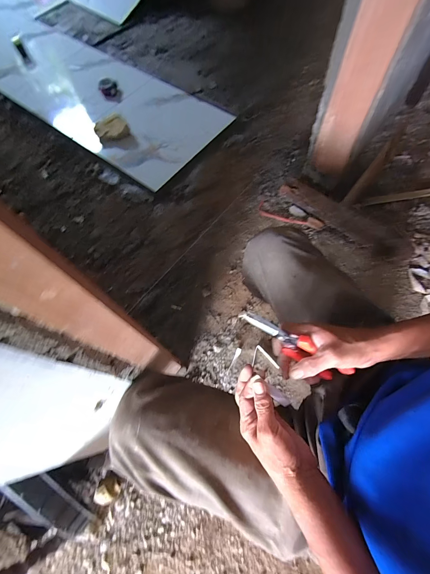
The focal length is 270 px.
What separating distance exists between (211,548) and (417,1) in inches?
51.79

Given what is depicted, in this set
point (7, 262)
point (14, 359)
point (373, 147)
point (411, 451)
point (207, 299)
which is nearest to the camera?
point (7, 262)

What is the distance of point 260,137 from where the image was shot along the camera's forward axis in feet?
3.71

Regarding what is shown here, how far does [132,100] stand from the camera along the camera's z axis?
120.3 centimetres

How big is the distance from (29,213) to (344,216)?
3.679ft

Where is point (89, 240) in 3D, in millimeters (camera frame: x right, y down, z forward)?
(-459, -169, 1002)

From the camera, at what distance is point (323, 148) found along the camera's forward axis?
86.2 centimetres

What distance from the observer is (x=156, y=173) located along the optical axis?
1034 mm

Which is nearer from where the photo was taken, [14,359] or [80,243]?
[14,359]

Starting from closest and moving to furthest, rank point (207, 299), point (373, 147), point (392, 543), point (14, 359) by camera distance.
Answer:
1. point (14, 359)
2. point (392, 543)
3. point (207, 299)
4. point (373, 147)

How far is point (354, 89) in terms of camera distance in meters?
0.73

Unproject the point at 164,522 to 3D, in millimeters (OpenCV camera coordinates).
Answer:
(-122, 562, 655)

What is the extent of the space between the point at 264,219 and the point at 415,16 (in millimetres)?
603

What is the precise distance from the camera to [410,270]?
897 mm

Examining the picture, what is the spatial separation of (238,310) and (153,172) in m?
0.60

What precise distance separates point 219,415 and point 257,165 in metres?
0.95

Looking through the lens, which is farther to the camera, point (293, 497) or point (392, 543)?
point (293, 497)

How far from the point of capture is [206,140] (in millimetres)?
1145

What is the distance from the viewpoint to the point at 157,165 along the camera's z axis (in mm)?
1043

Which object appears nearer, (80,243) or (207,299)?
(207,299)

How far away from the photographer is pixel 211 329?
34.25 inches

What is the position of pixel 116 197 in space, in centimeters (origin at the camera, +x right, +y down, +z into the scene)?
(-36.7, -33.4, 102.8)

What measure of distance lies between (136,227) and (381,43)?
0.83m
